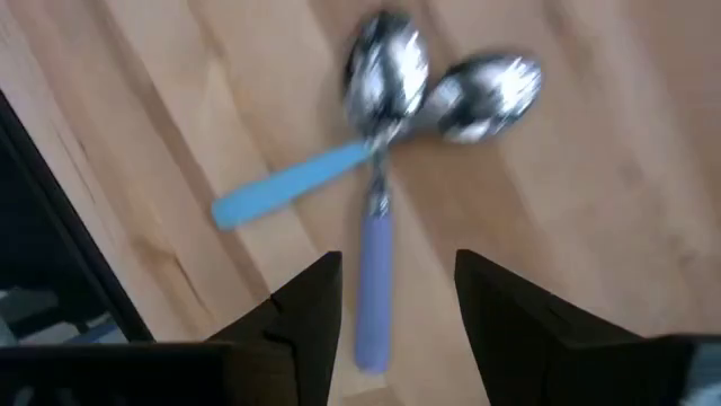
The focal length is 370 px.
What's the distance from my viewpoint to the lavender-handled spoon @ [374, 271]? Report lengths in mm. Close to 167mm.
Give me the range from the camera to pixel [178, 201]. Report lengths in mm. The camera is 190mm from pixel [178, 201].
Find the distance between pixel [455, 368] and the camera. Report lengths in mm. Approximately 171mm.
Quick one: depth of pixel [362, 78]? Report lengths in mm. 144mm or so.
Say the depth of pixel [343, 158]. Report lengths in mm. Maybe 153mm.
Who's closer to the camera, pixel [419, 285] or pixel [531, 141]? Pixel [531, 141] is closest.
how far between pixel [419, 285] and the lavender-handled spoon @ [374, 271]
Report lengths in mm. 21mm or so.
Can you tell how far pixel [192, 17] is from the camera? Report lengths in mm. 162mm or so.
